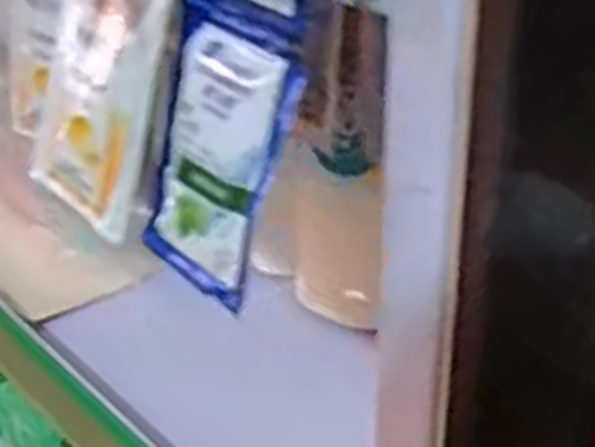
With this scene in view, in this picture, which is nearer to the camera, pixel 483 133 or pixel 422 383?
pixel 483 133

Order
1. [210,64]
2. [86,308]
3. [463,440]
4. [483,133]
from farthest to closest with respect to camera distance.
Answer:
[86,308]
[463,440]
[210,64]
[483,133]

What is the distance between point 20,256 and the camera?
57.6 cm

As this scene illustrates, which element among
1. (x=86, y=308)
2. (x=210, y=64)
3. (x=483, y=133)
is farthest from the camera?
(x=86, y=308)

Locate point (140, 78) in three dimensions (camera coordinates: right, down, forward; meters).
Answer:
(-0.039, -0.036, 0.254)

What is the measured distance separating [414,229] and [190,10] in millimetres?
76

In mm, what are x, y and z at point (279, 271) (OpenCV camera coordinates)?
(-10, 27, 569)

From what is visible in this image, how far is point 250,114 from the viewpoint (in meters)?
0.23

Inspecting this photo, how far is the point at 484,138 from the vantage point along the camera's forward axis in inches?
8.68

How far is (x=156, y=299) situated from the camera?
565 millimetres

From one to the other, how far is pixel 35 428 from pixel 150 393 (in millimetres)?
174

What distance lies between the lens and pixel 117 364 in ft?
1.81

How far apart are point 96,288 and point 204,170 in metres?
0.35

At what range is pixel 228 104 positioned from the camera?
24.0 centimetres

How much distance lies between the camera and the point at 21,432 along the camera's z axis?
0.69 meters

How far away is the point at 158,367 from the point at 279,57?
0.36 m

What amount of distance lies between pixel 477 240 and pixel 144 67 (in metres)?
0.09

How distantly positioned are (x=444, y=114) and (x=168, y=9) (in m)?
0.07

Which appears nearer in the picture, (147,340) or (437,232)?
(437,232)

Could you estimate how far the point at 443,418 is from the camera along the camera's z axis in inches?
10.31

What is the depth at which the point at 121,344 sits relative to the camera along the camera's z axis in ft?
1.82

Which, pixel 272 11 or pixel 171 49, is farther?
pixel 171 49

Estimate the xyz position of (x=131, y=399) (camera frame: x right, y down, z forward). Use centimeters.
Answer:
(-9.3, 9.8, 55.5)
